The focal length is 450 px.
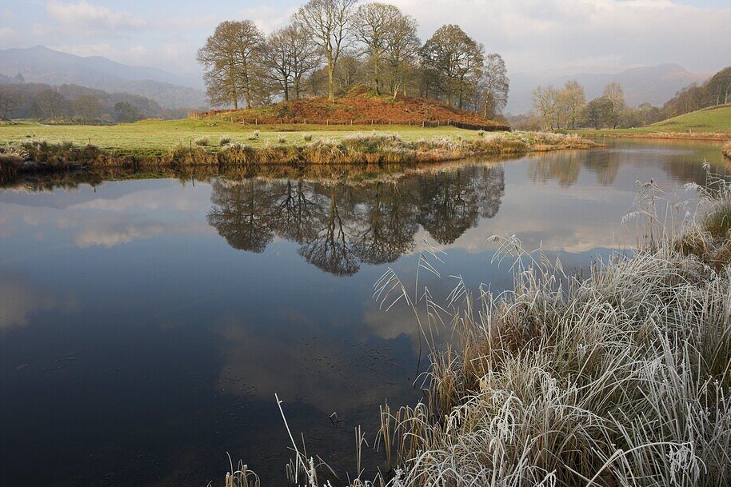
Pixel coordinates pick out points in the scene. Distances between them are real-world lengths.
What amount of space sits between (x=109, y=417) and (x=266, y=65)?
47836mm

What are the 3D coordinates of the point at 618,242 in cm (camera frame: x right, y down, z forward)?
(484, -2, 823)

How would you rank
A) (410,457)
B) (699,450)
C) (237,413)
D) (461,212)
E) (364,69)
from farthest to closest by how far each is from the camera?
1. (364,69)
2. (461,212)
3. (237,413)
4. (410,457)
5. (699,450)

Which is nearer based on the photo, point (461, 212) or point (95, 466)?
point (95, 466)

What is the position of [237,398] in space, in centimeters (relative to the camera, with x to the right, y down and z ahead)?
(-112, 136, 399)

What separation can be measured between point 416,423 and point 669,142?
5351 centimetres

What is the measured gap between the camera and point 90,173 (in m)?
17.9

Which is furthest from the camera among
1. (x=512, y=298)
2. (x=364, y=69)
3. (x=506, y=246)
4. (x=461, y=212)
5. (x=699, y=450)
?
(x=364, y=69)

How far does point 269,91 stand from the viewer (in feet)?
155

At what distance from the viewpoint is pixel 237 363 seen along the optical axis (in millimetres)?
4576

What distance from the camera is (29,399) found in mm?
4058

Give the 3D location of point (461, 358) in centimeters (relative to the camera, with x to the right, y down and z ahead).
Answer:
(97, 115, 438)

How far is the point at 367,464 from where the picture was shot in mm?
3175

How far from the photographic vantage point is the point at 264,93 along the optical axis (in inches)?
1849

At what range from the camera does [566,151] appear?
109ft

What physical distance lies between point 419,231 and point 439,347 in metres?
5.32

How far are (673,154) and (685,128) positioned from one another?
45.3m

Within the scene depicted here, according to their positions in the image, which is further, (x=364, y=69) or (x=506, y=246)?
(x=364, y=69)

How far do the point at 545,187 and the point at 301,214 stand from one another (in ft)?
30.4

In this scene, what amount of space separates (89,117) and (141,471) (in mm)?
88194

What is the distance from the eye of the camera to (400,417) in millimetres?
3520

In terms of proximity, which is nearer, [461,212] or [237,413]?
[237,413]

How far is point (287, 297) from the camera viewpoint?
6.26 metres
